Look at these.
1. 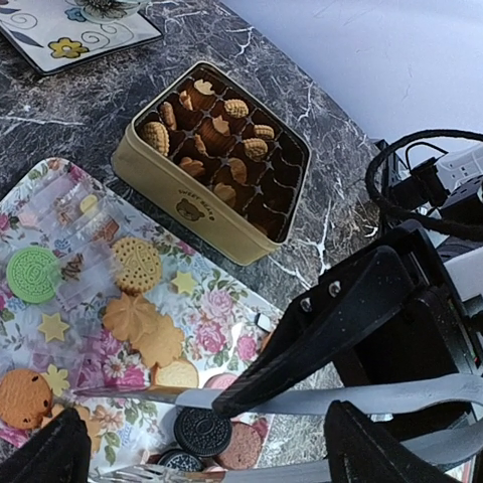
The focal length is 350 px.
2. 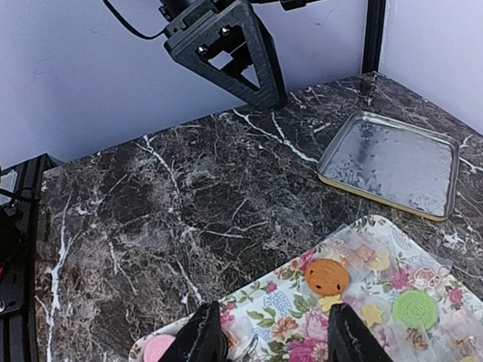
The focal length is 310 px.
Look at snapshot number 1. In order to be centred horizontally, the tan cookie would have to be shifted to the right.
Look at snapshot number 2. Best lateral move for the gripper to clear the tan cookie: left.
